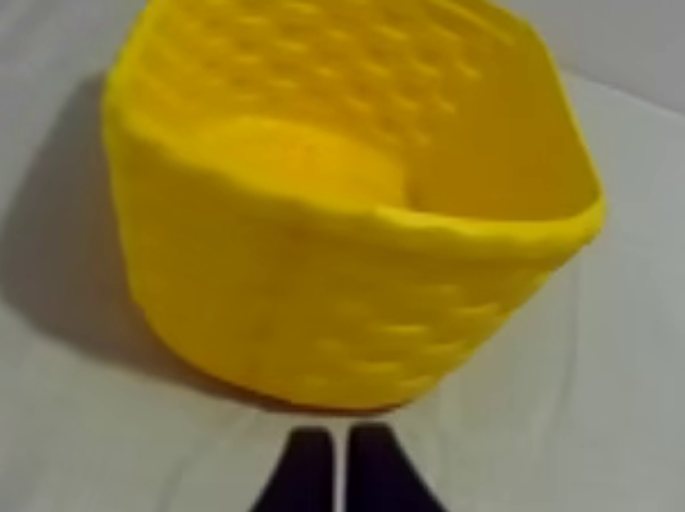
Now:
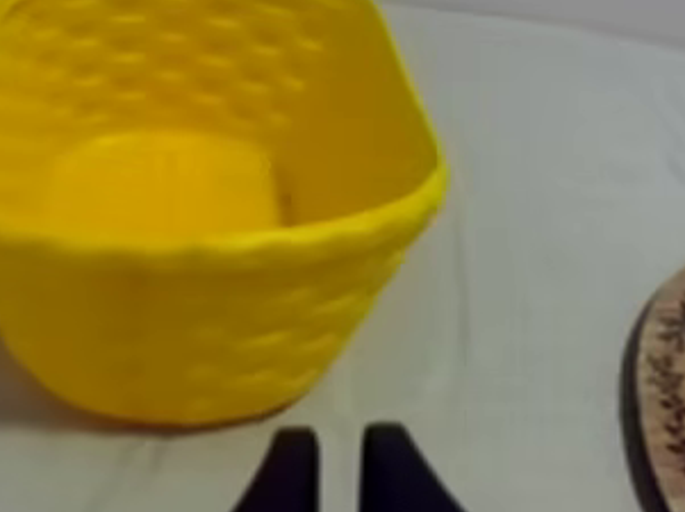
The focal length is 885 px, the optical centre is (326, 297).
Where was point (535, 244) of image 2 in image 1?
[646, 313]
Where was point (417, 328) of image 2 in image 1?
[525, 365]
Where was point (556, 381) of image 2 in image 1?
[648, 443]
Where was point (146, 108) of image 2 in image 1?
[300, 96]
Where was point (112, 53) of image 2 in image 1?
[281, 34]
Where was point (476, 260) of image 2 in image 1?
[588, 315]
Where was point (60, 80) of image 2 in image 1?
[225, 48]
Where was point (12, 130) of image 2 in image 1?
[171, 83]
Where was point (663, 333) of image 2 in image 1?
out of view
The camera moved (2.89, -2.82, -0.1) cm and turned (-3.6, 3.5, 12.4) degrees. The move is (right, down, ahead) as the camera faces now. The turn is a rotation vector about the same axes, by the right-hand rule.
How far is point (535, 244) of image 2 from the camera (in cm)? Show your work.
In image 1: (646, 313)
Lens distortion: too large to triangulate
Depth ≈ 50.1 cm
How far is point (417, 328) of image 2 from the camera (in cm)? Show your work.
In image 1: (525, 365)
Lens distortion: small
With the camera's turn undone = (525, 365) rotated by (3.6, -3.5, -12.4) degrees = (473, 271)
Parallax in y = 271 − 328 = -57 px
Pixels from centre = 271 − 297 = -26 px
Depth = (focal length × move down − pixels from centre × move ahead) / parallax = (885 × (-2.82) − (-26) × (-0.1)) / (-57) = (-2495.7 − 2.6) / (-57) = -2498.3 / (-57) = 43.8 cm
